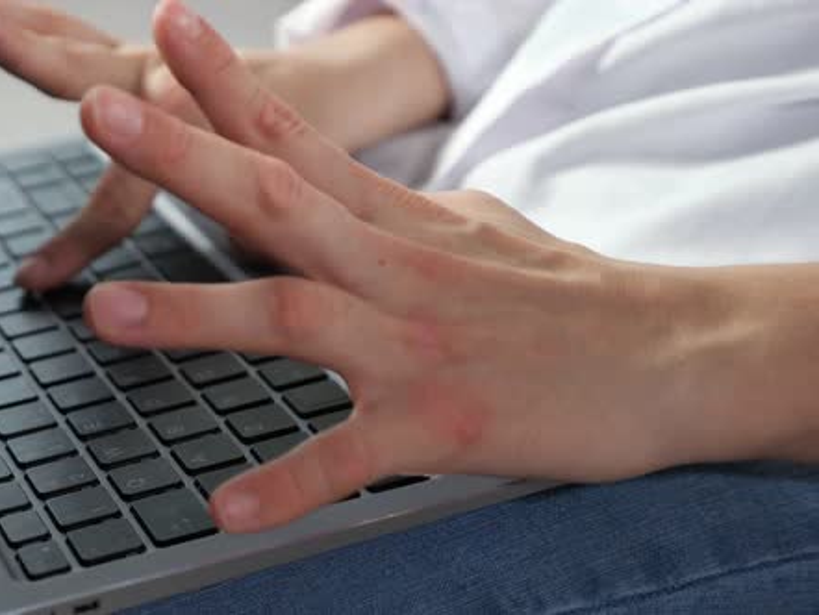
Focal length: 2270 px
what is distance of the black key at pixel (173, 517) to the camera
1: 131.7 cm 2: 70.1 cm

2: 70.1 cm

how far is the black key at pixel (173, 517) from the laptop keyboard at pixel (52, 376) in real life
1: 7.0 cm 2: 11.6 cm

2: 11.6 cm

How far into the scene is the laptop keyboard, counting from the camera?
1: 164.0 cm 2: 79.9 cm 3: 38.9 cm 4: 18.9 cm

2: 79.9 cm

Distance from camera: which is greater, the spot at (469, 510) or the spot at (84, 63)?
1: the spot at (469, 510) 2: the spot at (84, 63)

2: the spot at (84, 63)

Tell me how far into the scene the spot at (432, 378) sits, measured from the camera.
1: 38.7 cm 2: 69.4 cm 3: 12.0 cm 4: 21.6 cm

2: 69.4 cm

